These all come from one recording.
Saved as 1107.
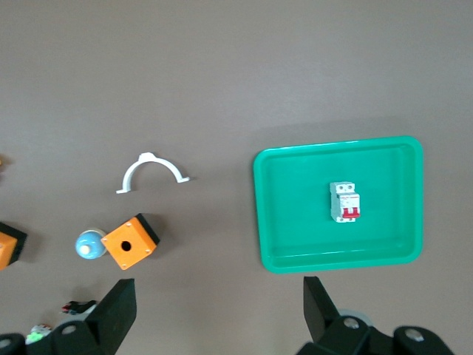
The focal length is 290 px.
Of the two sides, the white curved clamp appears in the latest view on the left.
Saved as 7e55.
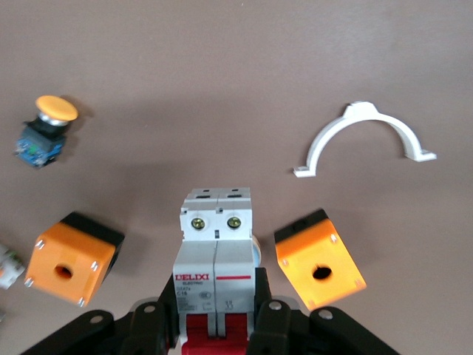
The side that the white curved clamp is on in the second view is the right.
